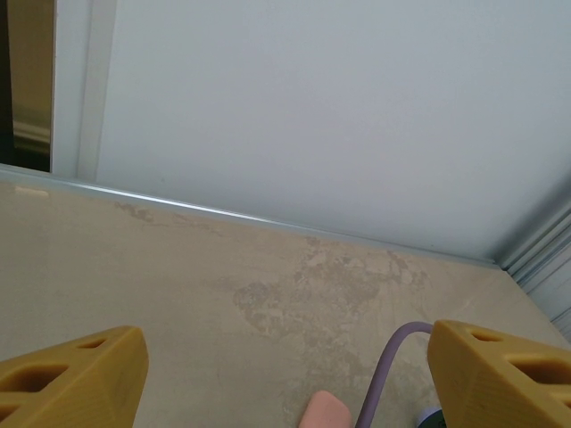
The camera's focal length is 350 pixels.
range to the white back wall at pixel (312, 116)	56 cm.
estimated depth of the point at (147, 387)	31 cm.
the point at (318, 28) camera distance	48 cm.
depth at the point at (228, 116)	54 cm.
